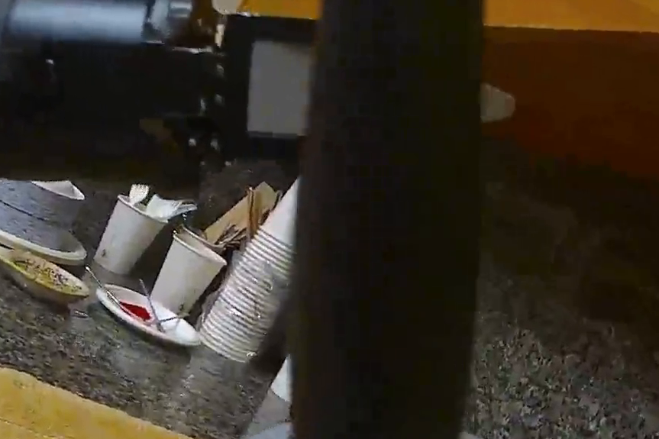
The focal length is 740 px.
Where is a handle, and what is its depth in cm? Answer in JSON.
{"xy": [386, 239], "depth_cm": 7.7}
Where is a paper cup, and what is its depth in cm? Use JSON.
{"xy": [195, 265], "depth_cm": 112.1}
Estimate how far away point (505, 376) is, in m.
0.819
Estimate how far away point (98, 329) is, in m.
0.854
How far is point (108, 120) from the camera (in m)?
0.217
